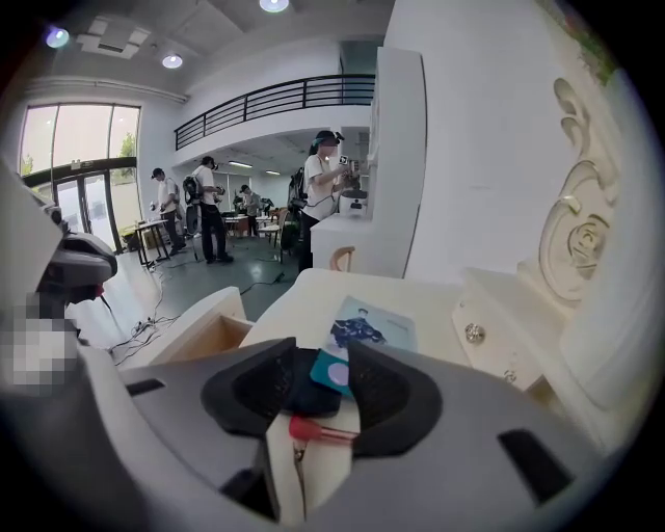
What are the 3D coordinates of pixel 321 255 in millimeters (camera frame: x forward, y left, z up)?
(966, 22, 64)

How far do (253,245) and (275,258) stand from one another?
2.981ft

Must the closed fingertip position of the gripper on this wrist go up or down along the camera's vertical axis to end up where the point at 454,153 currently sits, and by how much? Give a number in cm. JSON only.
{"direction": "up", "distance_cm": 44.4}

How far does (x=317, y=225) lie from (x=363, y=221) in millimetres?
414

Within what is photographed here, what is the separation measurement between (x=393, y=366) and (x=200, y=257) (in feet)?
10.69

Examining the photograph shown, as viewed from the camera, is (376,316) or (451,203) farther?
(451,203)

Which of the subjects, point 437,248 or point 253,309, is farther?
point 253,309

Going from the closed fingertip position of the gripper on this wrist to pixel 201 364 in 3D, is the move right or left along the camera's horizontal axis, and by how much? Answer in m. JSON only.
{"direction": "left", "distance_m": 0.047}

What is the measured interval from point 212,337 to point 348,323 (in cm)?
29.2

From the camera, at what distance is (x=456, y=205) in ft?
1.32

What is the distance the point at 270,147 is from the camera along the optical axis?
126.55 inches

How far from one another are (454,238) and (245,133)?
422.0 cm

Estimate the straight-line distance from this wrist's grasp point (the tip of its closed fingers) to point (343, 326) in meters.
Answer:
0.10

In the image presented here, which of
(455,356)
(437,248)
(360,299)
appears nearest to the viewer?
(455,356)

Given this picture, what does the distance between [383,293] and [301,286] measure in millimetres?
164

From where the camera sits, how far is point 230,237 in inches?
137.54

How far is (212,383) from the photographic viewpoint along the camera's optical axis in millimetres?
41

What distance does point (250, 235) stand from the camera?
3.61 metres

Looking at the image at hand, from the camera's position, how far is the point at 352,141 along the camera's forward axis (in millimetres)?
2900

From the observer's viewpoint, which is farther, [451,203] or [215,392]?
[451,203]

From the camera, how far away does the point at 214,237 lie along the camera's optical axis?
2189 millimetres

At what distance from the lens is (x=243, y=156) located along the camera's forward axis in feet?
11.57

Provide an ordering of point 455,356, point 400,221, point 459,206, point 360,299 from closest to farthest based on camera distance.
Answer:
point 455,356 → point 360,299 → point 459,206 → point 400,221

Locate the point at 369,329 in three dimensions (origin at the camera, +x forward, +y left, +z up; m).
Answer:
(0.202, -0.061, -0.089)

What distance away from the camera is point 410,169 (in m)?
0.68

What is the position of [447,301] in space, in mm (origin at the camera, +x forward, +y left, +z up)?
(258, -240, -72)

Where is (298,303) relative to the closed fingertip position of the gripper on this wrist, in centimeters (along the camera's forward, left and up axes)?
(15.6, 3.8, -1.3)
